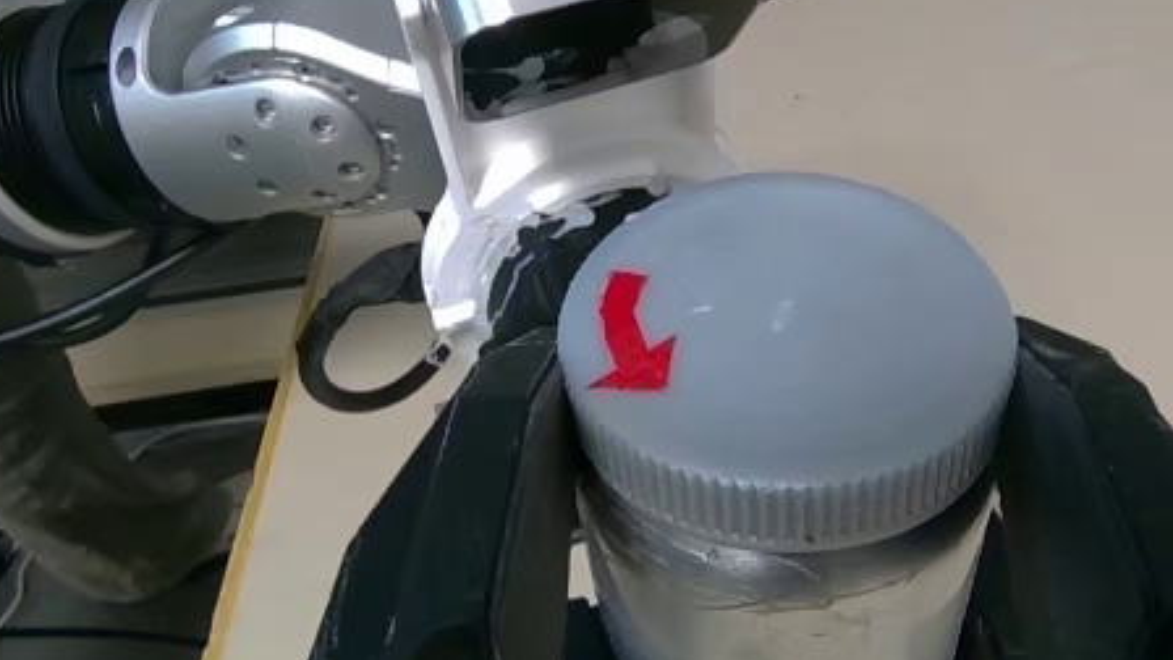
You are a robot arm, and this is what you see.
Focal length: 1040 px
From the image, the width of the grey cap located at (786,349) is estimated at 4.8 centimetres.
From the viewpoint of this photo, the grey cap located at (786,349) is 11.0 centimetres away.
